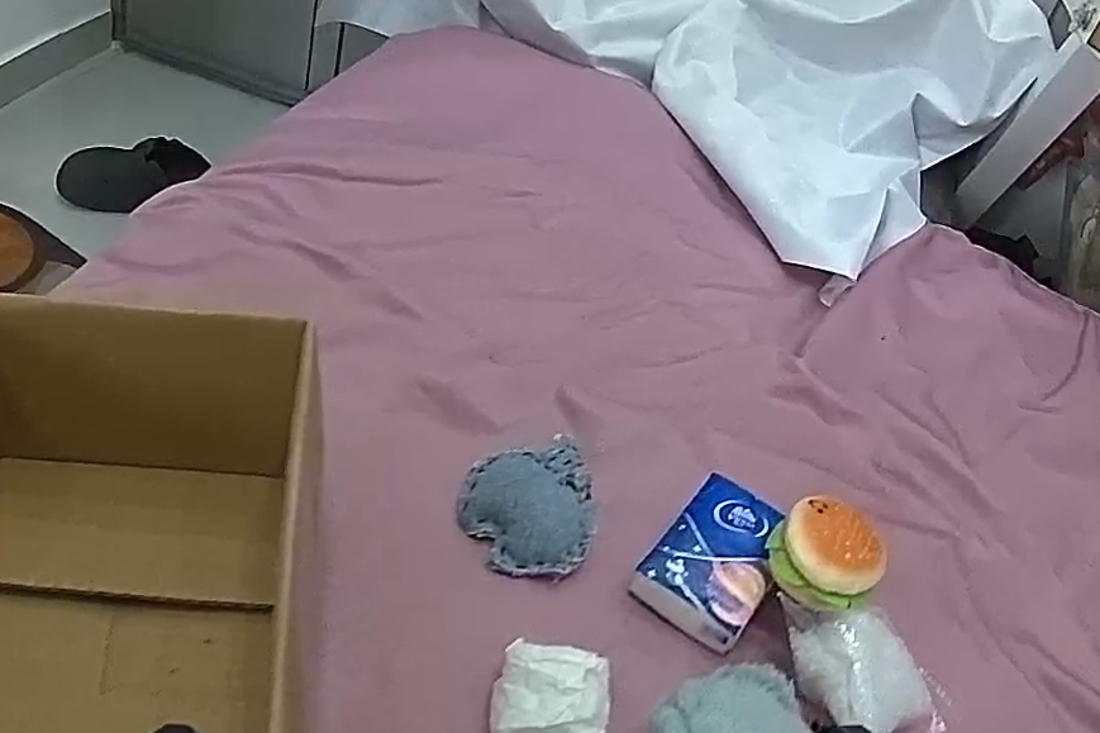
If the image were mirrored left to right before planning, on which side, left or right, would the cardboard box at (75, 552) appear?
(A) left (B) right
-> B
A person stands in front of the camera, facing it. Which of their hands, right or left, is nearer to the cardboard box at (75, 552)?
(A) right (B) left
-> A
